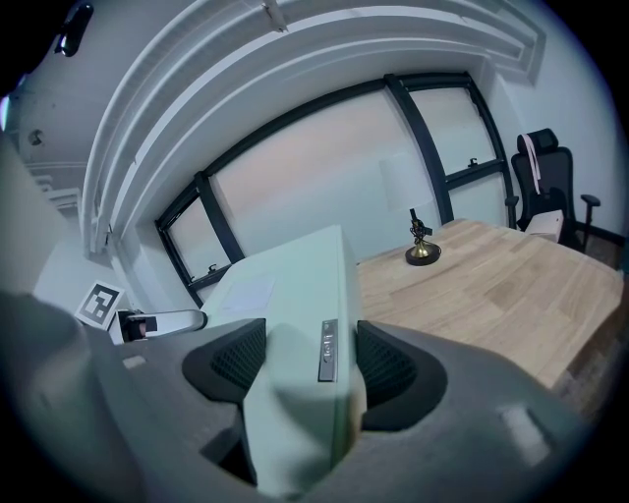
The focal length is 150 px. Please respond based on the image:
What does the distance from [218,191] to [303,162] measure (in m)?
0.74

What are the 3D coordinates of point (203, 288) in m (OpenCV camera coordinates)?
(-1.212, 0.418, 1.400)

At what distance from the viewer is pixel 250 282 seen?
0.486ft

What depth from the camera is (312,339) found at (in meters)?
0.09

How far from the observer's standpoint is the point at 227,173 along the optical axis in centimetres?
100.5

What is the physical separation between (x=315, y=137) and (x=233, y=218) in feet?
2.86

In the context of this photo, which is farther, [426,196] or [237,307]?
[426,196]

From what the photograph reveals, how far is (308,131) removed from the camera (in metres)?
0.84

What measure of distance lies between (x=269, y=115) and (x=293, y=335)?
1.17 meters

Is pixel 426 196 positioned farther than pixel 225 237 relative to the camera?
No

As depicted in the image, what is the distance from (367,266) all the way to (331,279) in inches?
21.38

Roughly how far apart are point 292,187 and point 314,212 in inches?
9.35

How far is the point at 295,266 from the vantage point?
0.457ft

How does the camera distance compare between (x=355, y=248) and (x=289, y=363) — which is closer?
(x=289, y=363)

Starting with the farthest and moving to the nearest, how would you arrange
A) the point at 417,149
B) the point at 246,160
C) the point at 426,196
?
the point at 246,160 → the point at 417,149 → the point at 426,196

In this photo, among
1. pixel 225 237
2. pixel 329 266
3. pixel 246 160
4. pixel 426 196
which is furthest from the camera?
pixel 225 237

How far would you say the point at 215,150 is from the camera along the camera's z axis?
83.5cm

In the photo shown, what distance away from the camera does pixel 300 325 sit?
98 mm

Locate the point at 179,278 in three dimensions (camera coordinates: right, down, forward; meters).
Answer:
(-1.512, 0.315, 1.324)

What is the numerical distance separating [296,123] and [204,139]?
60.8 cm

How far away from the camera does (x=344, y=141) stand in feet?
2.73

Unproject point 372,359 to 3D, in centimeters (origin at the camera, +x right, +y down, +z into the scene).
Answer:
(3.2, 5.9, 6.8)

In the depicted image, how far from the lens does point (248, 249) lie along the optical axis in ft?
3.84
